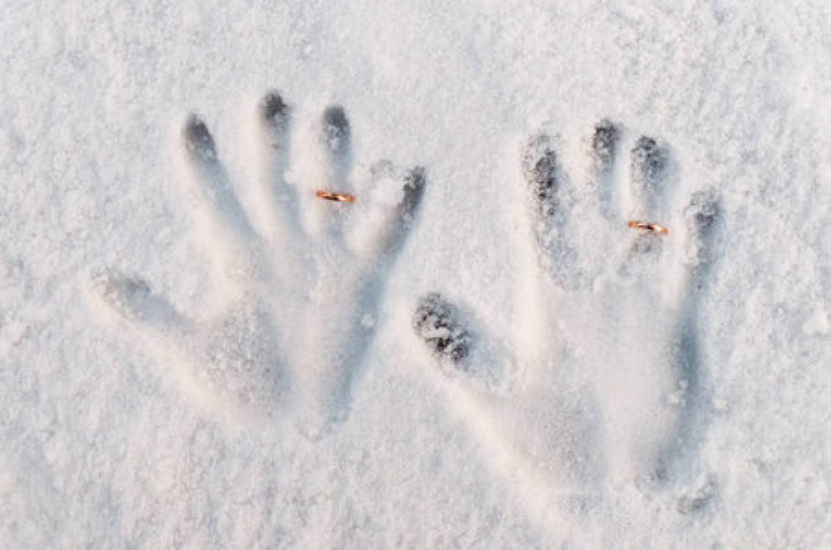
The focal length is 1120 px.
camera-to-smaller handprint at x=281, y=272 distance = 56 centimetres
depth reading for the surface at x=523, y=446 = 55 centimetres
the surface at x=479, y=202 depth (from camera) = 56 centimetres
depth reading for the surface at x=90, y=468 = 55 centimetres
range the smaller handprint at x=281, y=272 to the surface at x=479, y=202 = 10 centimetres
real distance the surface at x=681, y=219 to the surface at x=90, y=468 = 31 centimetres
